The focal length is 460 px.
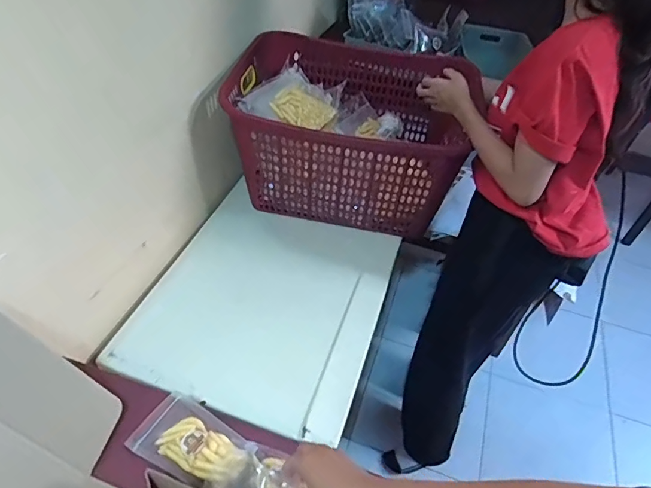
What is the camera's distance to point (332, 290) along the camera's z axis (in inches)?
44.55

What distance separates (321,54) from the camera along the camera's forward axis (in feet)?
3.963

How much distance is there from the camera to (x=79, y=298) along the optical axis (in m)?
0.817

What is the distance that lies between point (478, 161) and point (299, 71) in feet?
1.923

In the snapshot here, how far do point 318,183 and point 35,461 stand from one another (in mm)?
710

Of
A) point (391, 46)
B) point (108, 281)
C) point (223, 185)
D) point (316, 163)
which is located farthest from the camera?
point (391, 46)

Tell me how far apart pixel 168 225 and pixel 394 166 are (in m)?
0.504

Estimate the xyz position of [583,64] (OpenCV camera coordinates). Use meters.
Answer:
(0.379, -0.264, 0.673)

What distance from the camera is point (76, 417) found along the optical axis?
607 mm

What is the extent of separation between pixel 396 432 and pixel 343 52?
1.167 meters

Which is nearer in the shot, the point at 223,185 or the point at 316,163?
the point at 316,163

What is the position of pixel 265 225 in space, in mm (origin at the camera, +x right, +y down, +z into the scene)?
(-152, -46, 1162)

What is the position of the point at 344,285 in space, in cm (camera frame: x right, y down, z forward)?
(4.8, 10.3, 113.2)

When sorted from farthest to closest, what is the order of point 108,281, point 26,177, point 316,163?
1. point 316,163
2. point 108,281
3. point 26,177

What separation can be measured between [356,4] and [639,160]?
1780mm

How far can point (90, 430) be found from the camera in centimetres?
61.4

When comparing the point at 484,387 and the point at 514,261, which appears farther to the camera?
the point at 484,387

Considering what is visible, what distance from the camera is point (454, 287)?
4.418 ft

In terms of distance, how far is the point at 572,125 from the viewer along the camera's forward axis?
0.723m

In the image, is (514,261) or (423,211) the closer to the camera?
(423,211)

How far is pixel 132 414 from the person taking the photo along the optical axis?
2.239 feet

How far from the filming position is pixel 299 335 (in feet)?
3.629

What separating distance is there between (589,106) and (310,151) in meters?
0.504
